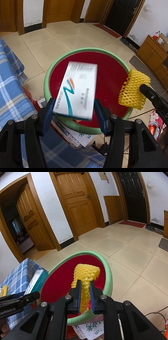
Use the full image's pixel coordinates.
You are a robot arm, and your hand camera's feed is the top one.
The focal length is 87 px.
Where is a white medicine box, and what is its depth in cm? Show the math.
Pixel: (77, 89)
Opposite edges: (59, 88), (95, 93)
Apparent size = sqrt((95 - 59)^2 + (93 - 88)^2) = 36 px
Physical size ≈ 4.7 cm
Distance from the camera = focal length * physical size / apparent size = 87 * 4.7 / 36 = 11.4 cm
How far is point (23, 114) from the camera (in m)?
0.11
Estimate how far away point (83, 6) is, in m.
1.53
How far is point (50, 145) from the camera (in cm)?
9.4
